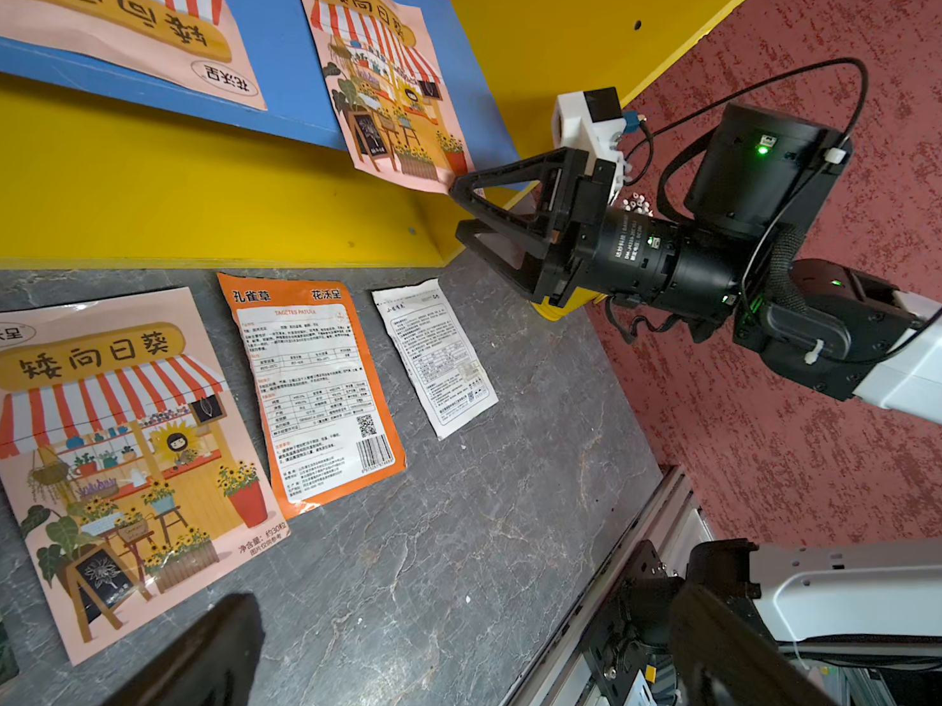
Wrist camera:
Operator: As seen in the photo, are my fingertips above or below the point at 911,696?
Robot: Above
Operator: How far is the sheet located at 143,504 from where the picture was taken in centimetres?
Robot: Around 24.2 cm
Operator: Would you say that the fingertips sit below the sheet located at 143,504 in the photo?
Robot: Yes
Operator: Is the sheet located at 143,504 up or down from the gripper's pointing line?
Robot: Down
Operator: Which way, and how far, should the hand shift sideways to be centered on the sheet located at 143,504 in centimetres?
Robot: Left: 18.0 cm
